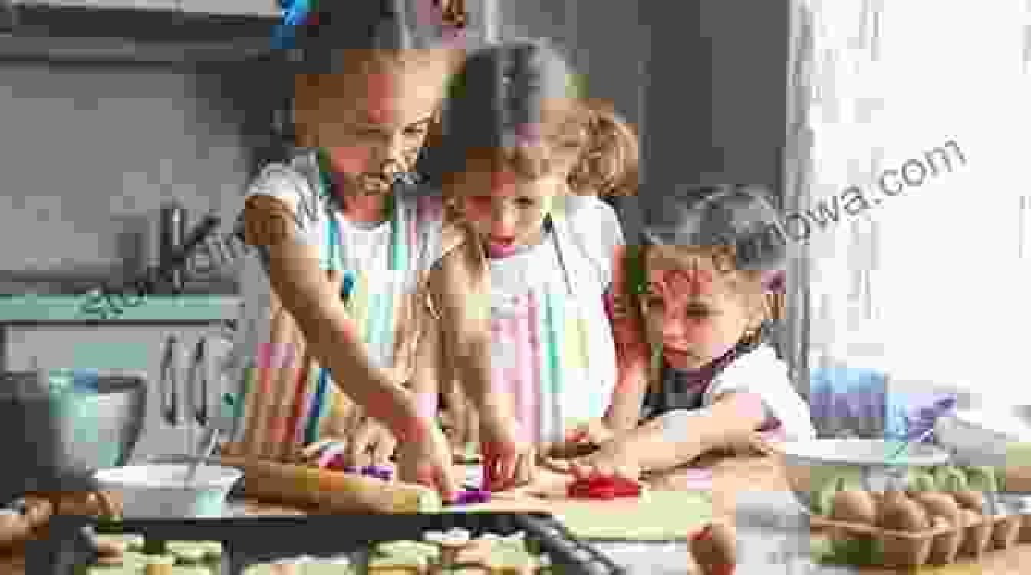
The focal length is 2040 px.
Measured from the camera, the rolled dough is 2.17 m away.
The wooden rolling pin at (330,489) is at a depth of 2.16 m.
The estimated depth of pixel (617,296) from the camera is 3.01 m.
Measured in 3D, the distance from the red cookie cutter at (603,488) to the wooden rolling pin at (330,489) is 0.31 m.
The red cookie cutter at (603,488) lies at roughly 2.25 m from the camera.
